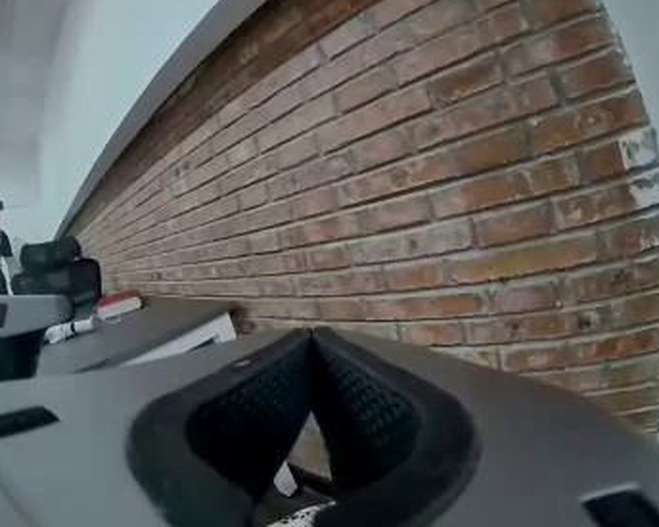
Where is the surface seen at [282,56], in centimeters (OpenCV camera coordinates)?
(-10.4, -45.2, 52.6)

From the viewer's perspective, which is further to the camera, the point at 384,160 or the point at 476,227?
the point at 384,160

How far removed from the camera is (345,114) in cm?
50.0

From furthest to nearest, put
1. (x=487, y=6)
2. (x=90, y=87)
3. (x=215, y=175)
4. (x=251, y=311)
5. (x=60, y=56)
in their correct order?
(x=60, y=56) → (x=90, y=87) → (x=251, y=311) → (x=215, y=175) → (x=487, y=6)

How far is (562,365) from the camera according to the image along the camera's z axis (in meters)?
0.433

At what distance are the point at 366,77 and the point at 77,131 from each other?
5.592 ft

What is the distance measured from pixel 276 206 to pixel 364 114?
30.4cm

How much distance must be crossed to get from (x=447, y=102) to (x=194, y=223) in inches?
32.50

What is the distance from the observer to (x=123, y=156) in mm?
1151

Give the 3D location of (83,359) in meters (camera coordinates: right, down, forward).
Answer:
(-0.565, 0.259, 0.569)

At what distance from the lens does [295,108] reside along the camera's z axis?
21.78 inches

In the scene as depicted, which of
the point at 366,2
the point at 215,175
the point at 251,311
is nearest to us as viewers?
the point at 366,2

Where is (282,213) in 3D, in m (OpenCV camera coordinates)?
(-0.110, -0.114, 0.666)

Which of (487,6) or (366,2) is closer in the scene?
(487,6)

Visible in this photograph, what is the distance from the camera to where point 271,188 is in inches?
26.07

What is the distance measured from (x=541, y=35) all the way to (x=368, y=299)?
55.9cm

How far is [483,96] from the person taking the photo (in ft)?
1.199

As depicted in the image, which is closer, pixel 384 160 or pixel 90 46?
pixel 384 160

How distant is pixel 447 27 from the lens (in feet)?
1.141

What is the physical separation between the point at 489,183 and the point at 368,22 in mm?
362

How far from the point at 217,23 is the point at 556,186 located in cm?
74.6

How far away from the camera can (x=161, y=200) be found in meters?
1.003

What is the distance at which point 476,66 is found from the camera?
0.352 m
